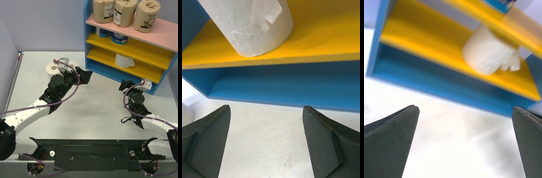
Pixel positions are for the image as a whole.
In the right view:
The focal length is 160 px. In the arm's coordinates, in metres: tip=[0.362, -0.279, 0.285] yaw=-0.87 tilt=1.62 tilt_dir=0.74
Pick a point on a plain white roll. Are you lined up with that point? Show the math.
Plain white roll: pixel (488, 53)
Spot straight below the gripper: (392, 176)
Gap right in the picture ≈ 0.089 m
Gap up in the picture ≈ 0.231 m
Picture right, in the arm's axes = (cos(yaw), sin(yaw)) = (cos(-0.87), sin(-0.87)) = (0.645, -0.764)
Picture up, in the arm's axes = (-sin(yaw), cos(yaw)) = (0.764, 0.645)
Move = gap right × picture right + gap up × picture up = 0.089 × (0.645, -0.764) + 0.231 × (0.764, 0.645) = (0.234, 0.081) m
New position = tip + move = (0.362, -0.279) + (0.234, 0.081) = (0.596, -0.198) m
Distance to move = √(0.234² + 0.081²) = 0.248 m
Lined up (within 0.02 m)? 0.248 ≥ 0.02, so no
